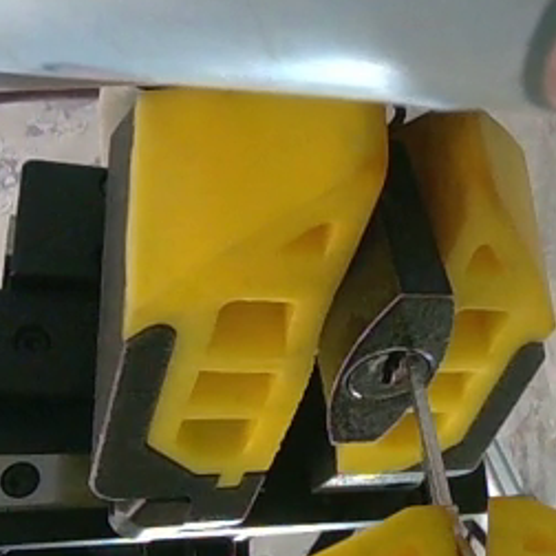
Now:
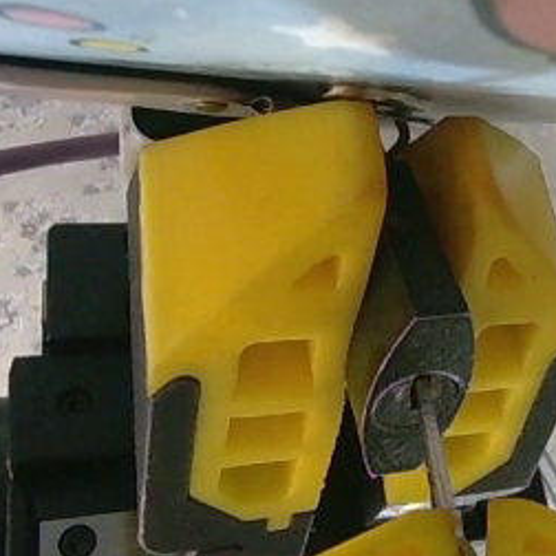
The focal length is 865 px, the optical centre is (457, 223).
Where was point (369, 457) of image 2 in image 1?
moved
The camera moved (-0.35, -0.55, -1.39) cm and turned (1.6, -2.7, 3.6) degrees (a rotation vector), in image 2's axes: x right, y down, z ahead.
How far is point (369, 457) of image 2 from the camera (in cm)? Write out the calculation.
Same point in image 1: it moved, so can't triangulate
Depth by eye ≈ 11.2 cm
